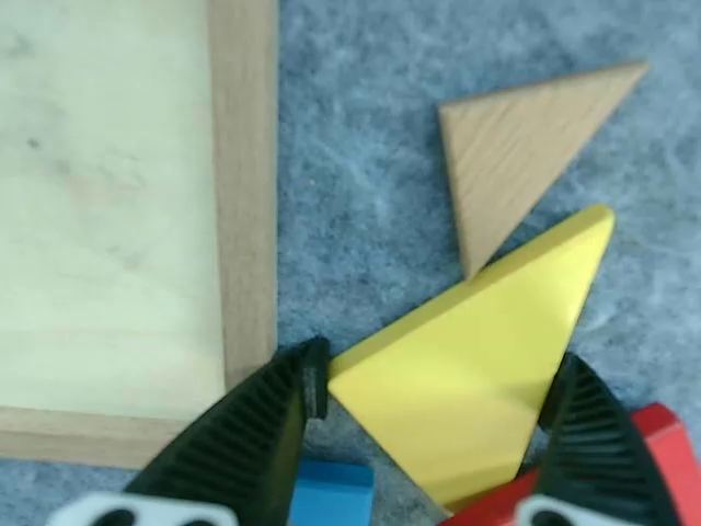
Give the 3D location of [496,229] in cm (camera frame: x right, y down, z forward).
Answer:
(2.5, -0.6, 9.1)

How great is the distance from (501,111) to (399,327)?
0.047 meters

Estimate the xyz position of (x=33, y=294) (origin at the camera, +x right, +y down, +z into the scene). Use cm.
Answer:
(-7.1, 0.7, 10.6)

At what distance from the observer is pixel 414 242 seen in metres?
0.101

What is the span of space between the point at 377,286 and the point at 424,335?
1.4 centimetres

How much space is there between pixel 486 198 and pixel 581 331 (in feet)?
0.135

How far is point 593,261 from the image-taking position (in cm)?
9.2

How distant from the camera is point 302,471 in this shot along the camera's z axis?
0.122 metres

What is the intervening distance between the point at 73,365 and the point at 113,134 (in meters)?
0.056

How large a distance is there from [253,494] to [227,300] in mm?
36

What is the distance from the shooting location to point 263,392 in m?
0.097

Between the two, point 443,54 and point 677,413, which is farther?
point 677,413

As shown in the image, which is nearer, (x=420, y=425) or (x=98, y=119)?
(x=98, y=119)

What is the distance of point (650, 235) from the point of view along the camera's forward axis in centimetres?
9.8

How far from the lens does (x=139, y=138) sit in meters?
0.091

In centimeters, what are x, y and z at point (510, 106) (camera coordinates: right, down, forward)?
(2.4, -2.6, 8.2)

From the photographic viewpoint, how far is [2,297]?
0.352ft

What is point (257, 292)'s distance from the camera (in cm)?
9.7

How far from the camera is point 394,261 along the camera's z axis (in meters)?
0.103

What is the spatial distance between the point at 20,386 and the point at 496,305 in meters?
0.112

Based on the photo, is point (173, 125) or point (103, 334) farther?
point (103, 334)
